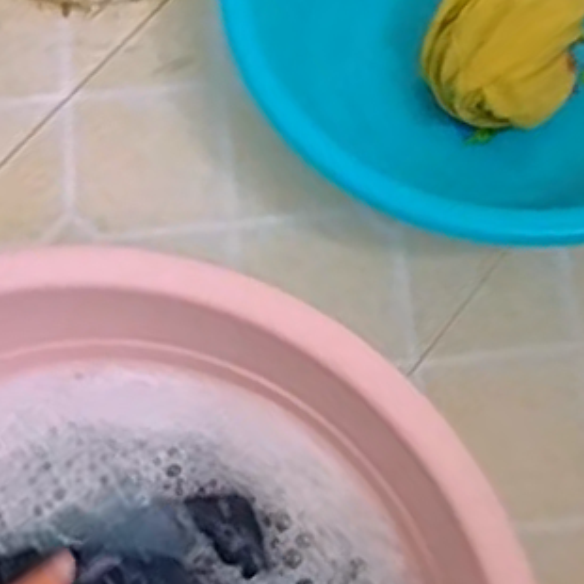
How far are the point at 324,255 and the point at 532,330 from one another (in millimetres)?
141

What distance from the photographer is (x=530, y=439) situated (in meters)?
0.67

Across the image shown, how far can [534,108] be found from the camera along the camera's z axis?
26.08 inches

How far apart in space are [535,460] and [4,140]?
41.3 cm

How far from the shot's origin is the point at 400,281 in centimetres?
68.6

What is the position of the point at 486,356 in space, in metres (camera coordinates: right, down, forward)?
(0.124, 0.041, 0.679)

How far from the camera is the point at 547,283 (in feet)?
2.25

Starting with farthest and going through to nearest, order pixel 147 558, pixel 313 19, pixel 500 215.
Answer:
pixel 313 19 → pixel 500 215 → pixel 147 558

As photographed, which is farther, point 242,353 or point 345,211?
point 345,211

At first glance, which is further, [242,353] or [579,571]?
[579,571]

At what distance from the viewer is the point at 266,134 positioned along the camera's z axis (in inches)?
28.42

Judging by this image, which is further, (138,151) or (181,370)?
(138,151)

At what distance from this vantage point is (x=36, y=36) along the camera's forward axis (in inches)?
29.91

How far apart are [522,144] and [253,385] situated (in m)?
0.29

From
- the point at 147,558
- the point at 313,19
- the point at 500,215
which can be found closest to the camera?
the point at 147,558

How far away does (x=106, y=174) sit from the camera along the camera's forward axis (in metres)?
0.72

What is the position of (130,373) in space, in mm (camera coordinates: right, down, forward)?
(-84, 43, 569)

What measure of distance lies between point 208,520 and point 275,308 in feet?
0.38

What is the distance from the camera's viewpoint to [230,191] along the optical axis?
713 millimetres

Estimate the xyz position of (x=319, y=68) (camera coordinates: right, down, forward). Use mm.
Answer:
(18, -147, 693)

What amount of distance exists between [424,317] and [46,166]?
276 mm

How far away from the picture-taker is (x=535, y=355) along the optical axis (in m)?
0.68

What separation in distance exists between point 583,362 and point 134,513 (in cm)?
30.0
